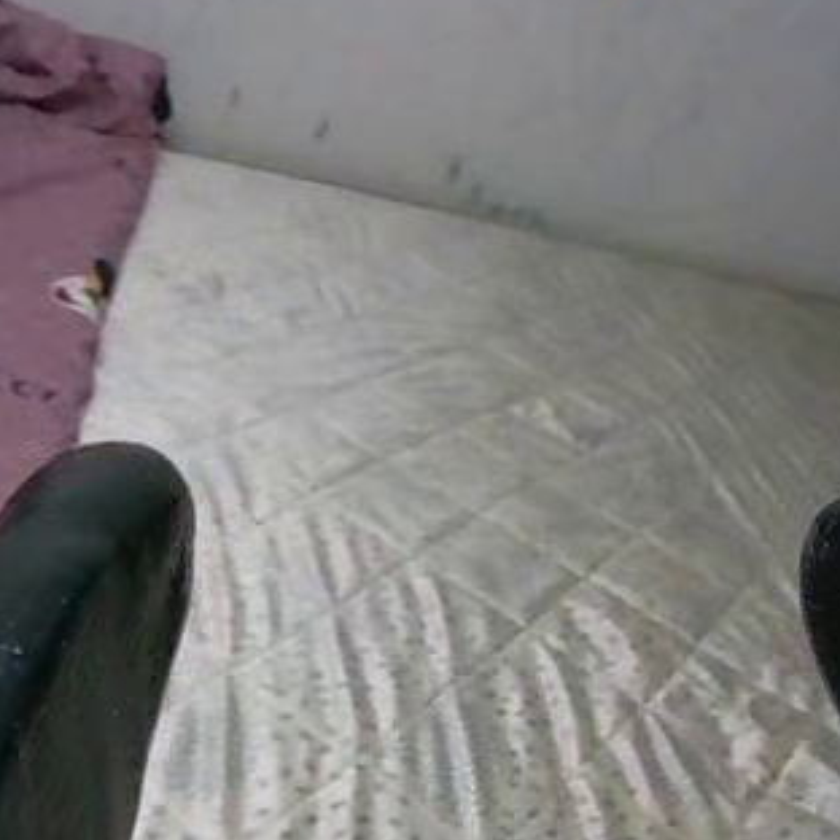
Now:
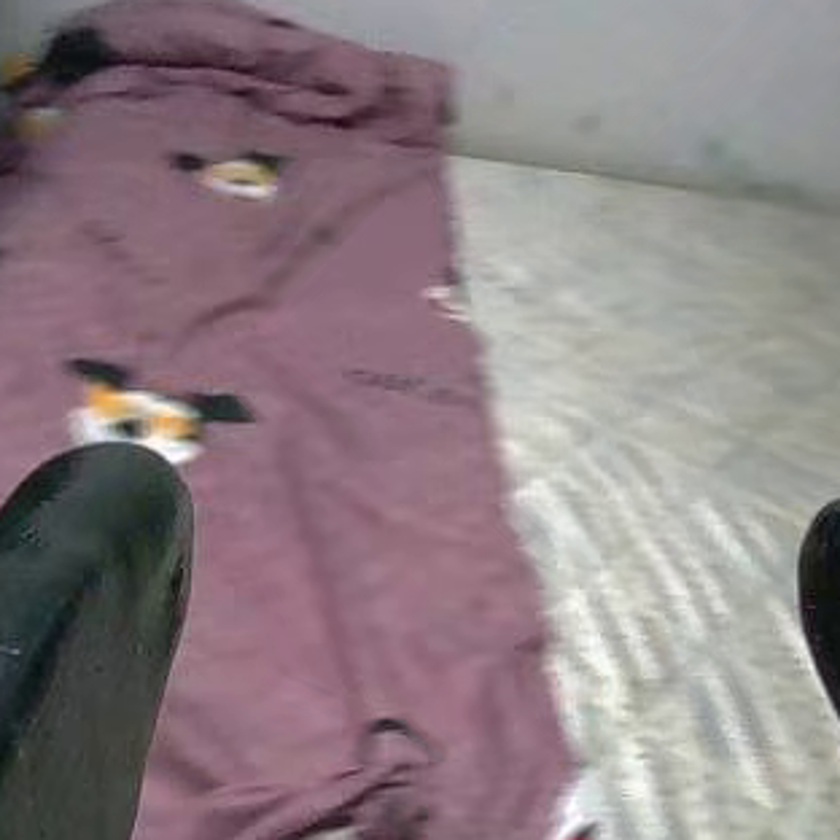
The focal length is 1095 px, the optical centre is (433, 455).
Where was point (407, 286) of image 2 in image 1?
[39, 274]
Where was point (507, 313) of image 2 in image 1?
[168, 312]
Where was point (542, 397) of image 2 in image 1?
[160, 398]
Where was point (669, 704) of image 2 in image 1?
hidden
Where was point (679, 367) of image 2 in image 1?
[330, 378]
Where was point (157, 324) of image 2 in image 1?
out of view
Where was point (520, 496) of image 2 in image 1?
hidden
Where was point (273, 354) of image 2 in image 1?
out of view
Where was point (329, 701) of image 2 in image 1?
out of view
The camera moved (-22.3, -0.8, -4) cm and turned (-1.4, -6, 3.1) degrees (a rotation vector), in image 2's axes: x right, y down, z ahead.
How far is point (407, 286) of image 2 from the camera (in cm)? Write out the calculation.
In image 1: (39, 274)
Lens distortion: small
Without the rotation = (39, 274) rotated by (1.4, 6, -3.1) degrees = (153, 271)
Disparity in x = 153 - 407 = -254 px
Pixels from centre = 153 - 433 = -280 px
Depth = (focal length * move right - pixels from centre * move ahead) / disparity = (1095 * (-22.3) - (-280) * (-4)) / (-254) = (-24418.5 - 1120) / (-254) = -25538.5 / (-254) = 100.5 cm
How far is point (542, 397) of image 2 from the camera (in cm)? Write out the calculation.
In image 1: (160, 398)
Lens distortion: small
Without the rotation = (160, 398) rotated by (1.4, 6, -3.1) degrees = (275, 384)
Disparity in x = 275 - 542 = -267 px
Pixels from centre = 275 - 433 = -158 px
Depth = (focal length * move right - pixels from centre * move ahead) / disparity = (1095 * (-22.3) - (-158) * (-4)) / (-267) = (-24418.5 - 632) / (-267) = -25050.5 / (-267) = 93.8 cm
